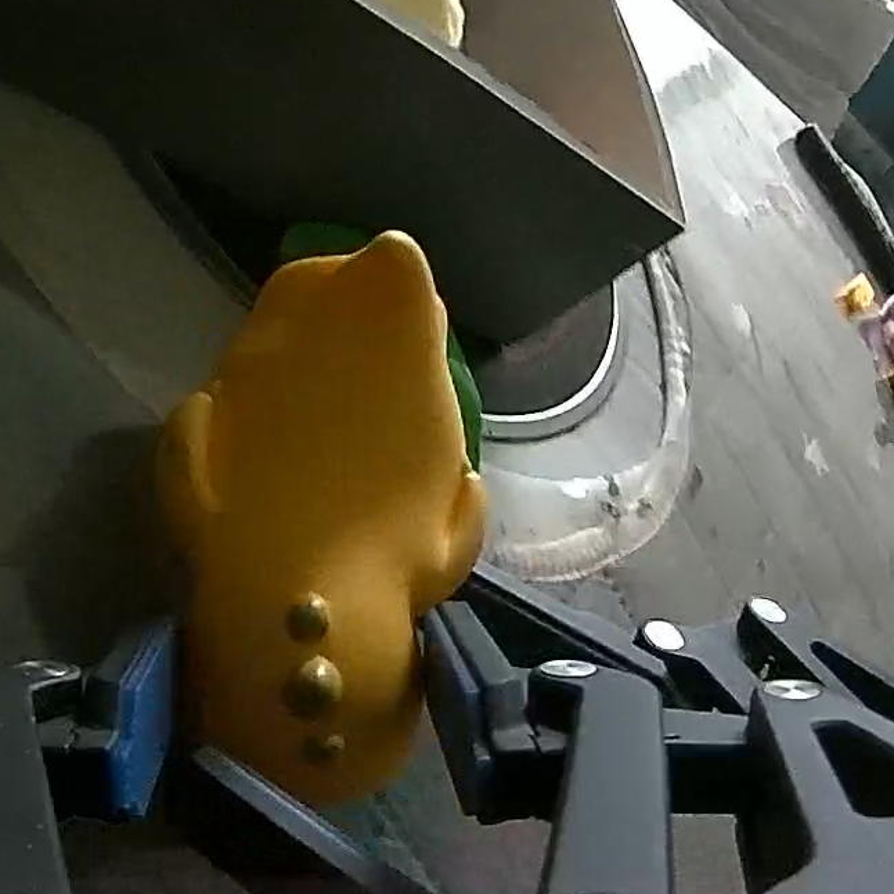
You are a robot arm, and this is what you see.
### Test: the yellow toy @ (324, 503) width greater than 0.1 m? Yes or no?
No.

### How long is the yellow toy @ (324, 503) in m? No need to be exact.
A ruler laid along the yellow toy @ (324, 503) would read about 0.08 m.

